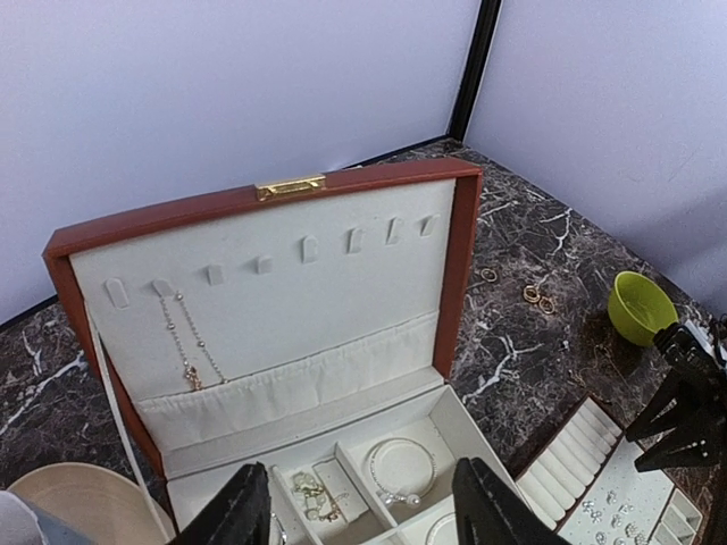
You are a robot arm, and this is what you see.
(1) Should the gripper translate right or left in the image frame to decrease separation from the box lid?
Solution: Left.
(2) Horizontally in the image, which side of the gripper is the beige plate near (89, 496) on?
Solution: Left.
